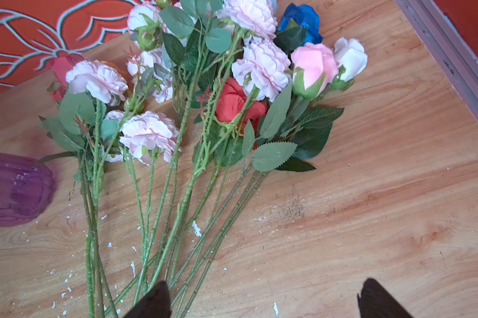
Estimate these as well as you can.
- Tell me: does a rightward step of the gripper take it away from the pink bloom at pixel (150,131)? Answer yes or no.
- yes
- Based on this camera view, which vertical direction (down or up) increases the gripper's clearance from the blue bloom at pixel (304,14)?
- down
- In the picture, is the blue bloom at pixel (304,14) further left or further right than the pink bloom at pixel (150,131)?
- right
